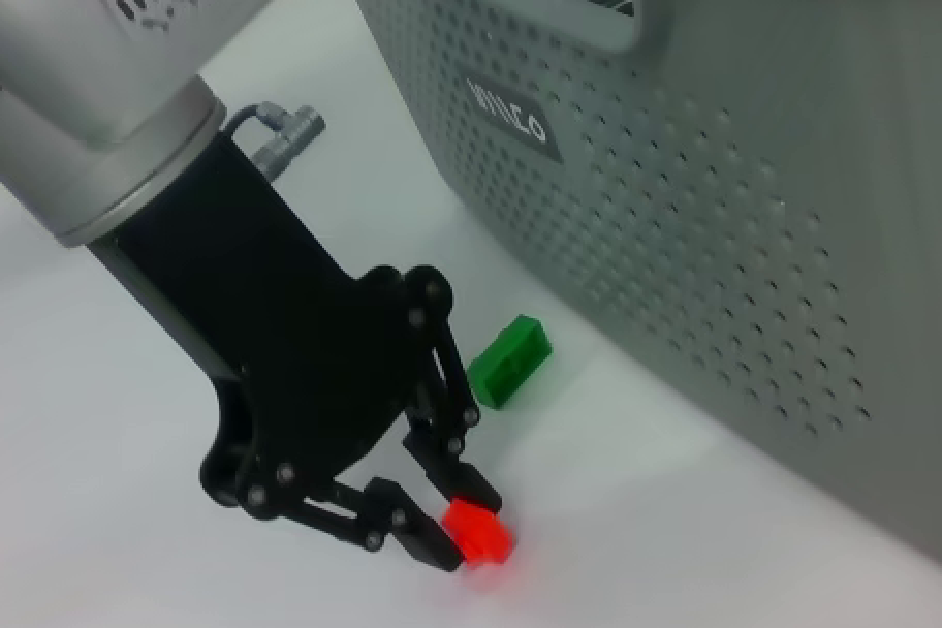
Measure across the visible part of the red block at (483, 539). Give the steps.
Actual size ≈ 2.3 cm
Edges: (459, 499), (498, 564)
Size in pixels = √((498 − 459)² + (564 − 499)²) = 76 px
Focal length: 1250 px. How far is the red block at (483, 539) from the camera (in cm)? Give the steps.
Distance = focal length × actual size ÷ size in pixels = 1250 × 2.3 ÷ 76 = 37.8 cm
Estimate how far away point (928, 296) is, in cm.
24.7
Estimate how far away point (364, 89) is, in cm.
64.0
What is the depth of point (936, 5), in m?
0.20
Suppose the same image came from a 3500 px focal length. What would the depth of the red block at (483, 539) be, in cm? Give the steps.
Distance = focal length × actual size ÷ size in pixels = 3500 × 2.3 ÷ 76 = 105.9 cm
